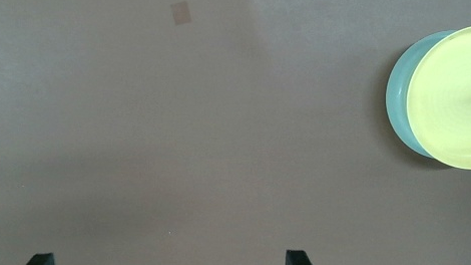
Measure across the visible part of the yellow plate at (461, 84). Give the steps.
True span ≈ 18.5 cm
Opposite edges: (460, 30), (460, 167)
Span in pixels = 167 - 30 = 137 px
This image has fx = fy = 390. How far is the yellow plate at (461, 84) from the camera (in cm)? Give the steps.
Distance = focal length × true span / span in pixels = 390 × 18.5 / 137 = 52.7 cm
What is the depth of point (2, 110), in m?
0.565
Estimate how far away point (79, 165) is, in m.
0.568
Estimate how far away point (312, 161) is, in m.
0.556
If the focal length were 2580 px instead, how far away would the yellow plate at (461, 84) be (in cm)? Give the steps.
Distance = focal length × true span / span in pixels = 2580 × 18.5 / 137 = 348.4 cm
